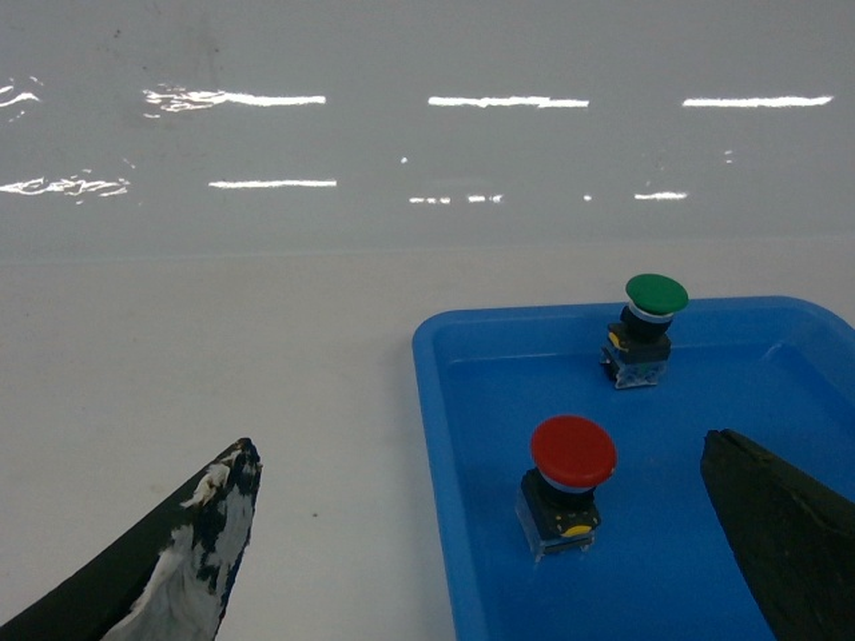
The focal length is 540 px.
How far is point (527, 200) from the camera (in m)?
0.526
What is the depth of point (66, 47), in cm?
43.0
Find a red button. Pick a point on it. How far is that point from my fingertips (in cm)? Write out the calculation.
Where the fingertips would meet: pixel (485, 456), depth ≈ 10.0 cm
Red button: pixel (573, 456), depth ≈ 23.7 cm
Ahead = object depth − fingertip depth = 23.7 − 10.0 = 13.7 cm
Right of the fingertips ≈ 5.1 cm
Down from the fingertips ≈ 3.1 cm
Straight-line distance = √(ahead² + right² + down²) = √(13.7² + 5.1² + 3.1²) = 14.9 cm
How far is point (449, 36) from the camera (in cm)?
46.4
